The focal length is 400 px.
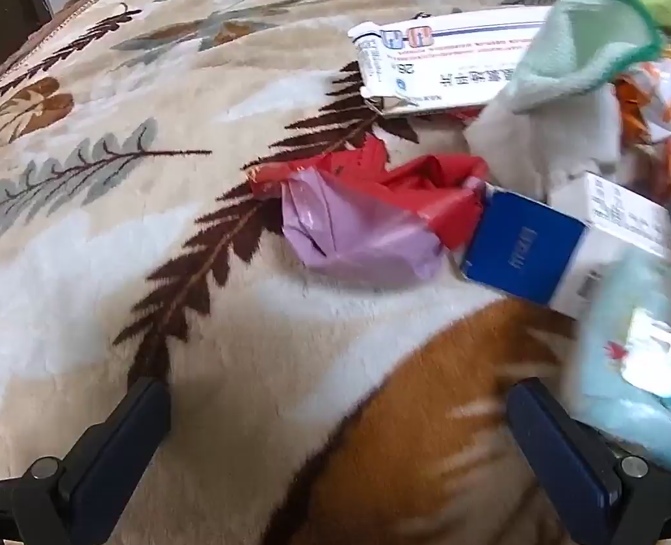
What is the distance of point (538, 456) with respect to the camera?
0.261 ft

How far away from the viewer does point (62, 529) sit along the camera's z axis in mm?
46

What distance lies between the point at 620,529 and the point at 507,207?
8.9cm

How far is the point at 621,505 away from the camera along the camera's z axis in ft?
0.17

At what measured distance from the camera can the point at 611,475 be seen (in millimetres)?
57

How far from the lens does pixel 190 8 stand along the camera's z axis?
0.23 m

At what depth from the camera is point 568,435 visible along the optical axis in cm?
7.2

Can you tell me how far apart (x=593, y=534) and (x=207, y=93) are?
0.20 metres

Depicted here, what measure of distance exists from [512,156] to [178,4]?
0.27 metres

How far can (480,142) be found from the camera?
0.433 ft

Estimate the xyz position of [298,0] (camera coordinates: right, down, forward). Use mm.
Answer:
(-25, -181, 221)

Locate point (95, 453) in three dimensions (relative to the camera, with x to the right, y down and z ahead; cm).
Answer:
(-5.1, 3.9, 6.8)

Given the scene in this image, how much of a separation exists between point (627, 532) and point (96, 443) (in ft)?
0.35

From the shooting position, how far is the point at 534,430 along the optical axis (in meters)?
0.08

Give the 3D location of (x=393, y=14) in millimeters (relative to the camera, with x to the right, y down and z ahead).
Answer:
(34, -153, 200)

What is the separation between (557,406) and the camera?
82 millimetres
